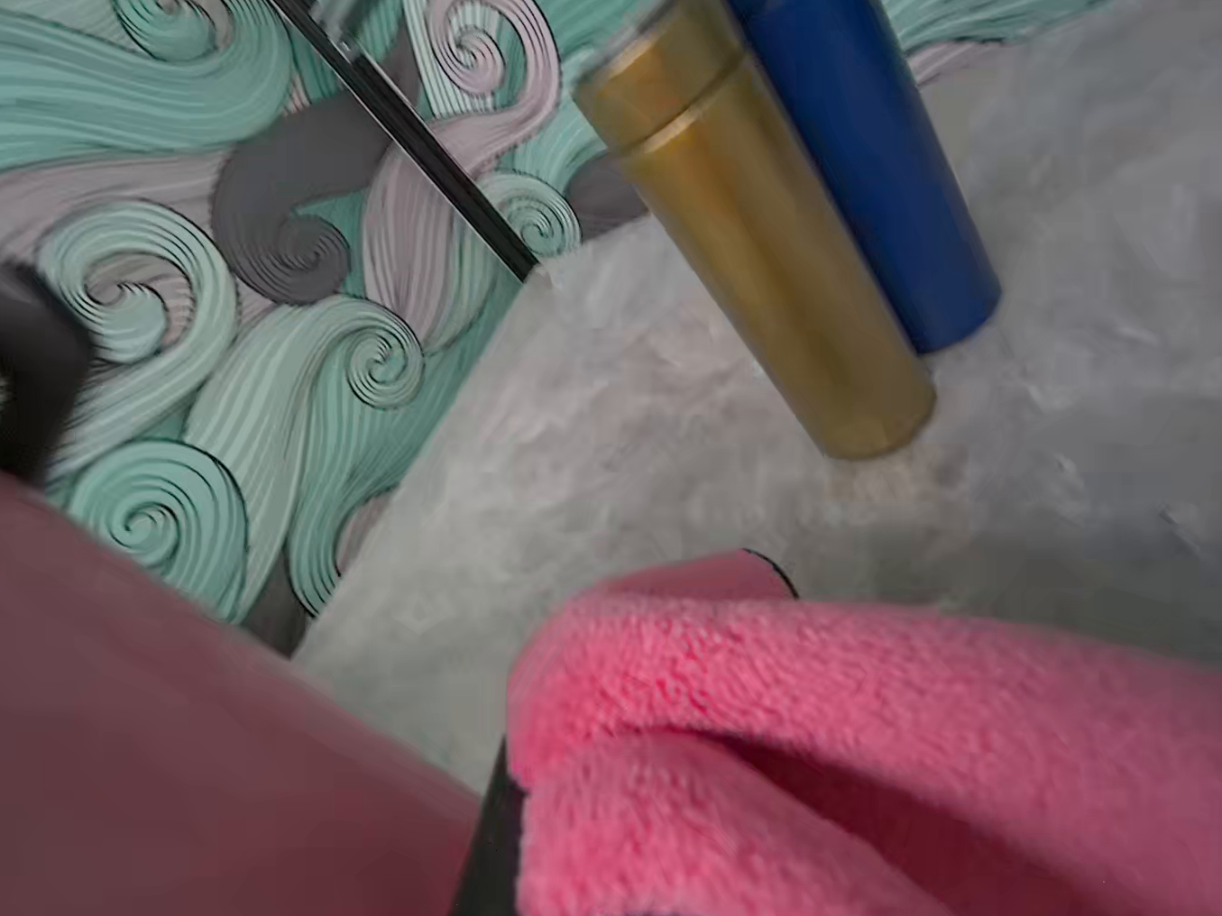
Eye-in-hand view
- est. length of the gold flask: 22.3cm
